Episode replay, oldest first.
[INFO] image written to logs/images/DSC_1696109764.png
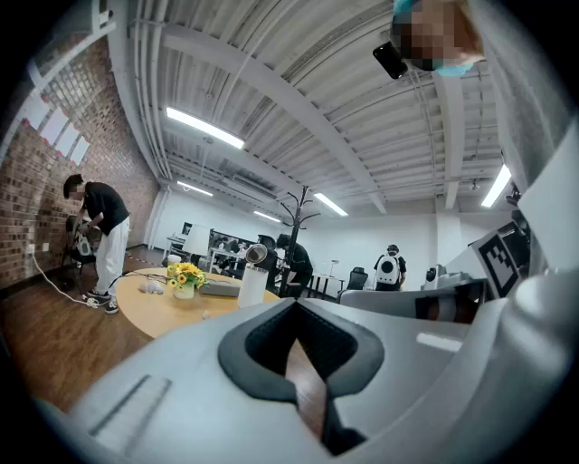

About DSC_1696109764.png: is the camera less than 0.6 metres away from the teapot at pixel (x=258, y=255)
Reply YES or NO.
NO
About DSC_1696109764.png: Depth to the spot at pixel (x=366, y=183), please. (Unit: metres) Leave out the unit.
2.49
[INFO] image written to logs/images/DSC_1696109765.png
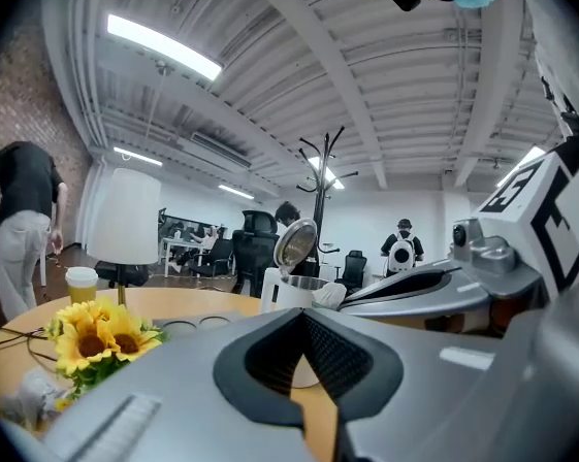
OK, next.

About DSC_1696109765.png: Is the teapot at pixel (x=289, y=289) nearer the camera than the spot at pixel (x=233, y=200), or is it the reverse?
teapot at pixel (x=289, y=289)
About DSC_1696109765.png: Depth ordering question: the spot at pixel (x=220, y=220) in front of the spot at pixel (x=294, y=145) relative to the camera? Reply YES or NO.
NO
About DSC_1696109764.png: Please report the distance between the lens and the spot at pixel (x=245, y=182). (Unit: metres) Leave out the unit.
3.50
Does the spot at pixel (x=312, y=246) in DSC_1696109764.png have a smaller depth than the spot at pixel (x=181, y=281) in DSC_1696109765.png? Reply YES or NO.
NO
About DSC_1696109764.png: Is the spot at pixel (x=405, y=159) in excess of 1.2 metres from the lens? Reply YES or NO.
YES
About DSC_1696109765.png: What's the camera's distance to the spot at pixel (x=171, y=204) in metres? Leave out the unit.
3.90
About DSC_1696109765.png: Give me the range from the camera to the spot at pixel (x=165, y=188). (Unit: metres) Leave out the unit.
3.72
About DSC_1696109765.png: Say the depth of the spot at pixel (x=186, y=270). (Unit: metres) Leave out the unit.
3.32
